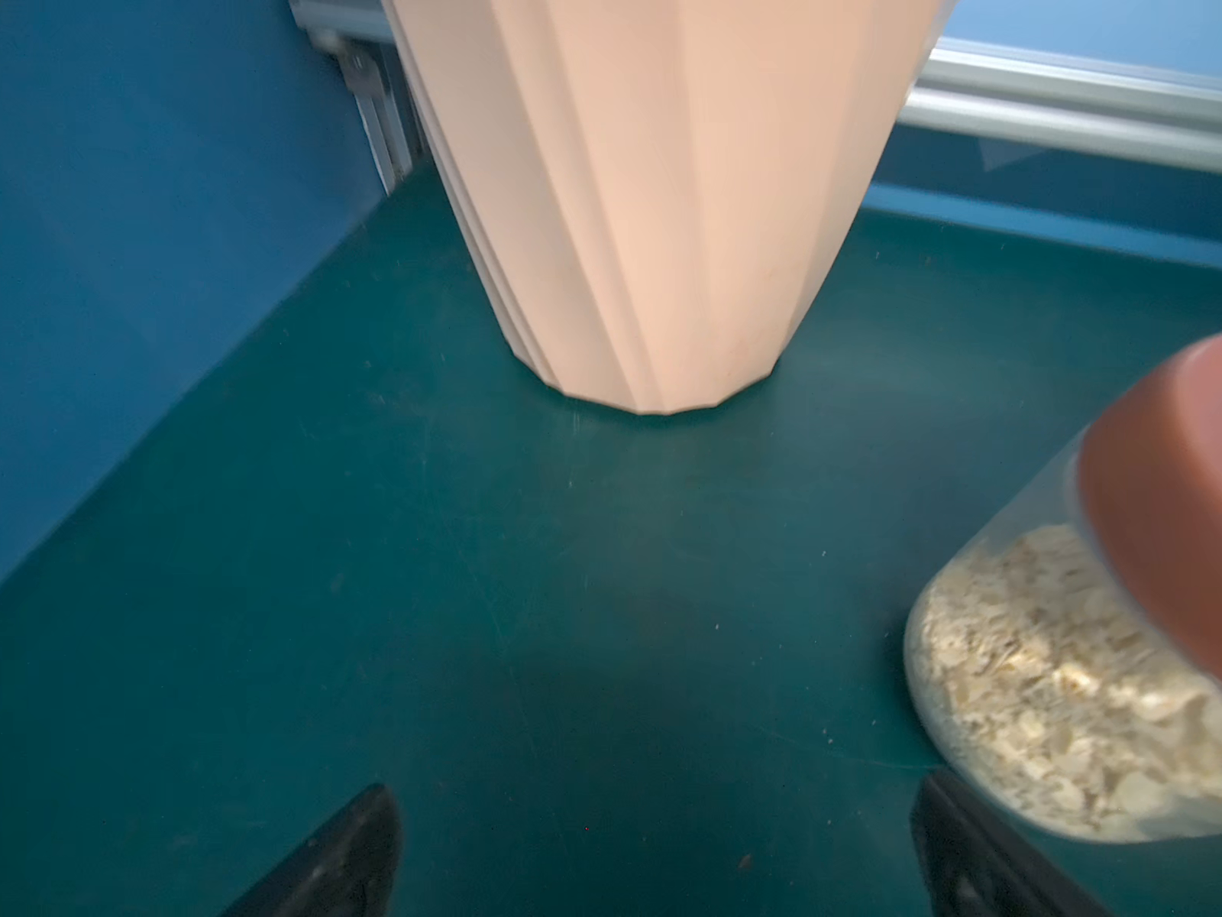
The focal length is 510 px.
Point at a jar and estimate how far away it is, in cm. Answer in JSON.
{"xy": [1153, 635], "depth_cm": 9.2}
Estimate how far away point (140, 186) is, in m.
0.223
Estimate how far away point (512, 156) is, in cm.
13.5
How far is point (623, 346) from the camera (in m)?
0.177
